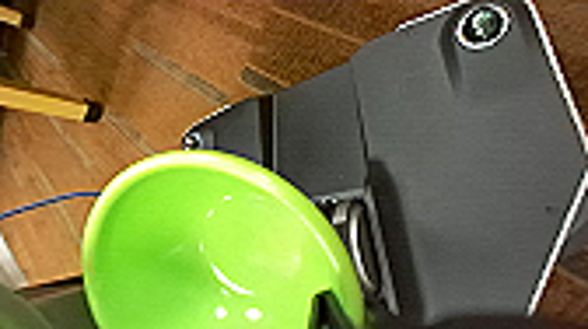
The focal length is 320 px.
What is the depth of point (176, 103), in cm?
111.6
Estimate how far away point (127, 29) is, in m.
1.298
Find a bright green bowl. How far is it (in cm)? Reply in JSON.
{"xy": [215, 253], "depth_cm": 17.0}
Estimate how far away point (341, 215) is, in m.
0.389
